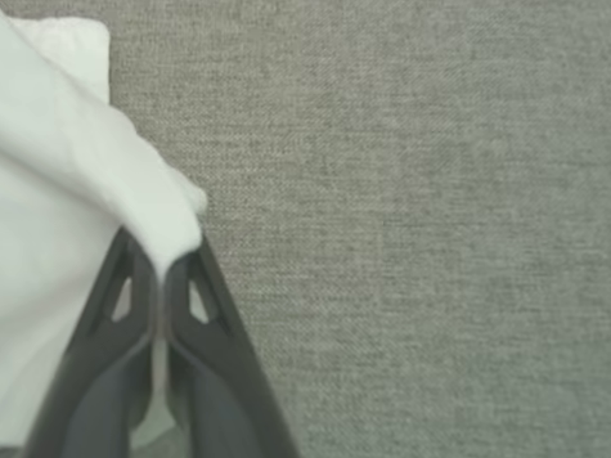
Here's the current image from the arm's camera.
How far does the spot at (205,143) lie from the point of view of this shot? Approximately 6.0 inches.
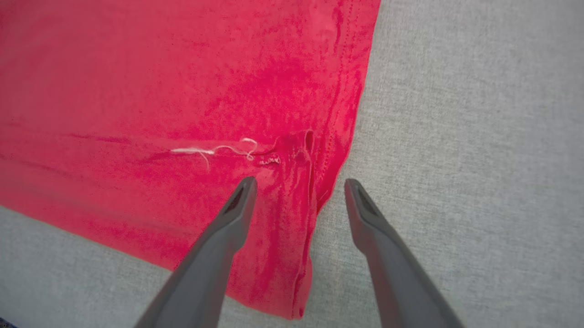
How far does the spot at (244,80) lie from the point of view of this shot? Approximately 5.8 inches.
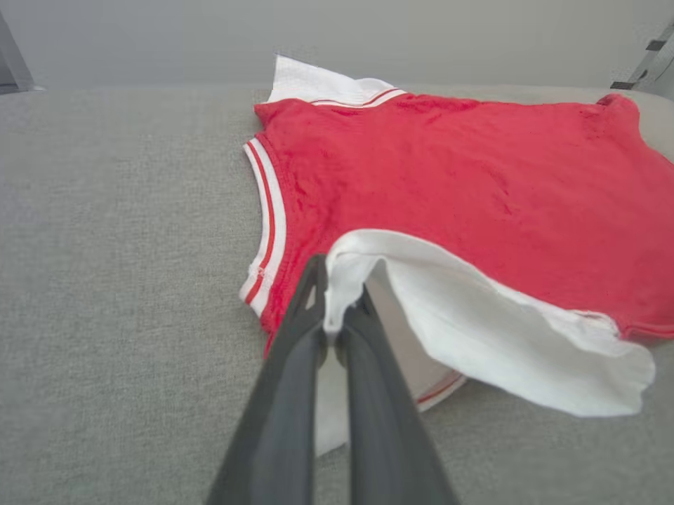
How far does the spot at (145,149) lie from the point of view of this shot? Approximately 10.4 inches.
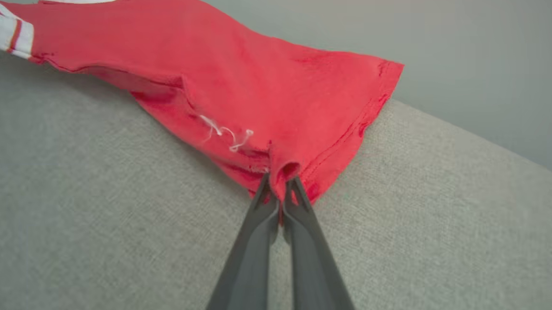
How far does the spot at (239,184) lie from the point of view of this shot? Approximately 6.9 inches.
